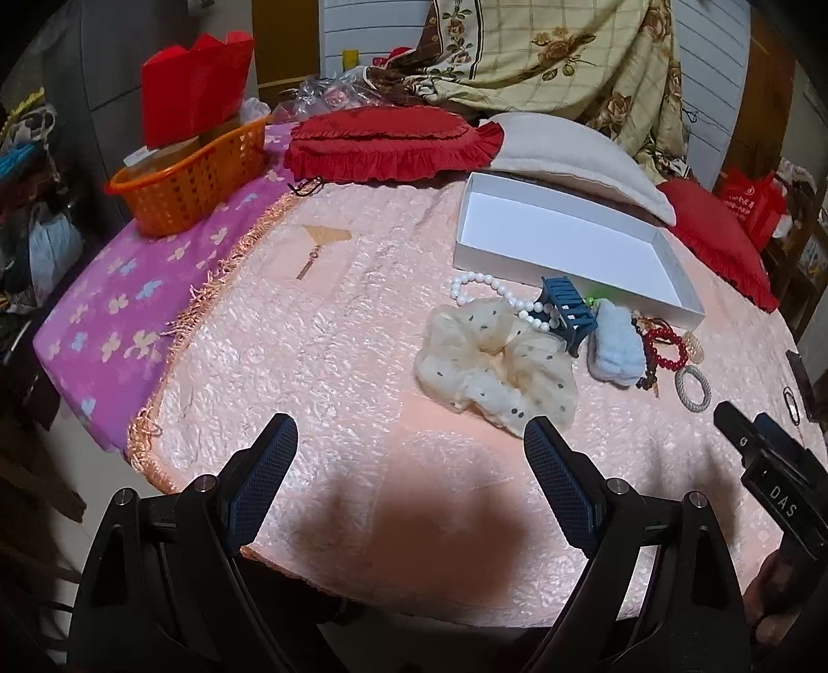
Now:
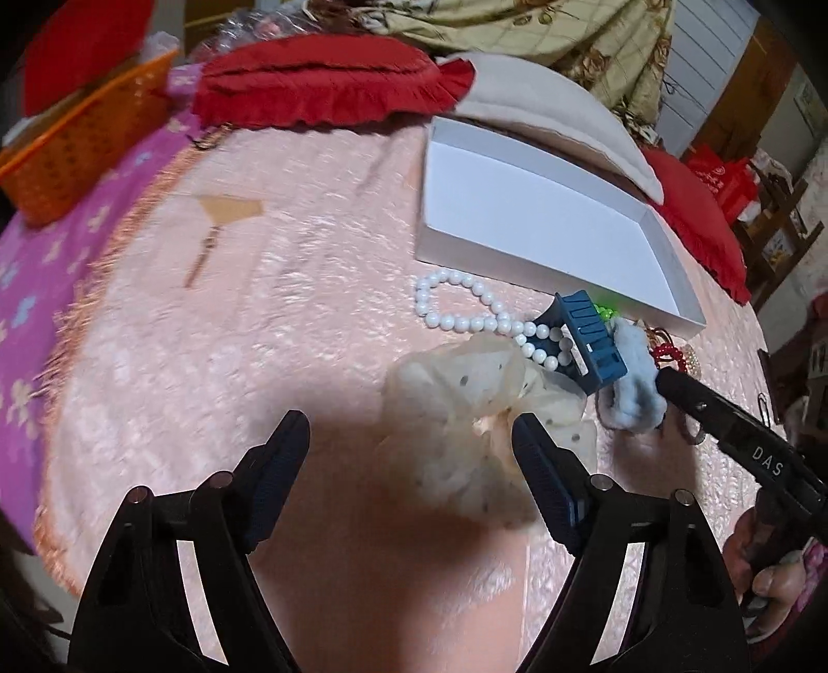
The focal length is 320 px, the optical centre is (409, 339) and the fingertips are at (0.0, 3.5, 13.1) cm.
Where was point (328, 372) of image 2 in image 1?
[391, 324]
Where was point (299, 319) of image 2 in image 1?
[375, 296]
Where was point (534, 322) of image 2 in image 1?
[533, 302]
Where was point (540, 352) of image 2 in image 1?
[536, 320]
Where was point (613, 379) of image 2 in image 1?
[586, 330]
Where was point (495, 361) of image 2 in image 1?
[491, 308]
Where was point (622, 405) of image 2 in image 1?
[601, 353]
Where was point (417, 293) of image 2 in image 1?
[452, 285]
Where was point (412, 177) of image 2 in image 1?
[454, 217]
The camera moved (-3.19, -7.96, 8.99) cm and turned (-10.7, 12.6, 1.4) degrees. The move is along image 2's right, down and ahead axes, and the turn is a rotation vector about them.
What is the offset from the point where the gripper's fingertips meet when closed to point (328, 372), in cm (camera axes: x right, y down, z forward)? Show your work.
In image 1: (391, 324)
Lens distortion: small
Without the rotation = (391, 324) rotated by (10.7, -12.6, -1.4) degrees = (315, 262)
Shift in y = 262 - 372 = -110 px
Pixels from centre = 262 - 339 = -77 px
Depth = (focal length × move down - pixels from centre × move ahead) / shift = (320 × (-7.96) - (-77) × 8.99) / (-110) = (-2547.2 - (-692.23)) / (-110) = -1854.97 / (-110) = 16.9 cm
Right of the camera = (x - centre x) × depth / focal length = (328 - 409) × 16.9 / 320 = -4.3 cm
Down from the camera = (y - centre y) × depth / focal length = (372 - 339) × 16.9 / 320 = 1.7 cm
From the fingertips = (right, down, depth) - fingertips = (-4.3, 1.7, 16.9) - (0.0, 3.5, 13.1) = (-4.3, -1.8, 3.8) cm
Would the fingertips close on that exact spot? no
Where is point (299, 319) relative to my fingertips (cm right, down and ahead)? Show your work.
In image 1: (375, 296)
Lens distortion: small
Without the rotation = (375, 296) rotated by (10.7, -12.6, -1.4) degrees = (295, 231)
Shift in y = 231 - 319 = -88 px
Pixels from centre = 231 - 339 = -108 px
Depth = (focal length × move down - pixels from centre × move ahead) / shift = (320 × (-7.96) - (-108) × 8.99) / (-88) = (-2547.2 - (-970.92)) / (-88) = -1576.28 / (-88) = 17.9 cm
Right of the camera ≈ -6.5 cm
Down from the camera ≈ -1.1 cm
From the fingertips = (right, down, depth) - fingertips = (-6.5, -1.1, 17.9) - (0.0, 3.5, 13.1) = (-6.5, -4.6, 4.8) cm
Would the fingertips close on that exact spot? no
